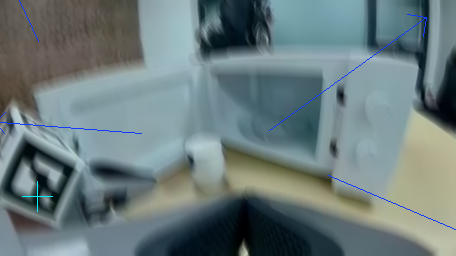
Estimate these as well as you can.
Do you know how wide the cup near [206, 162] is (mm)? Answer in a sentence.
The width of the cup near [206, 162] is 66 mm.

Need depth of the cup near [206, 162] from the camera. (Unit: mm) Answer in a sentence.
The cup near [206, 162] is at a depth of 315 mm.

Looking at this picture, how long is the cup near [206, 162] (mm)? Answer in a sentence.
At its longest, the cup near [206, 162] measures roughly 108 mm.

